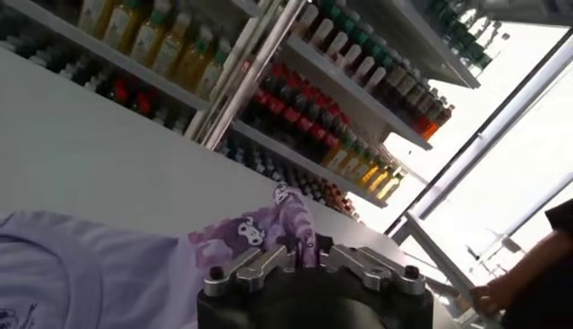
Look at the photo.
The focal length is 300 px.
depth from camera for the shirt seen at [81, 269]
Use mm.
228 mm
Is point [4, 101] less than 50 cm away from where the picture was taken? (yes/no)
Yes
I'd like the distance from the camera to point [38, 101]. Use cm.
35.4 cm
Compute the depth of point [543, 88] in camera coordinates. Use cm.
215.5 cm
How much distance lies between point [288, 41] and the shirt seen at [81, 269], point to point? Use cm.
97.6 cm
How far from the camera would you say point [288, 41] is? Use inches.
40.7 in
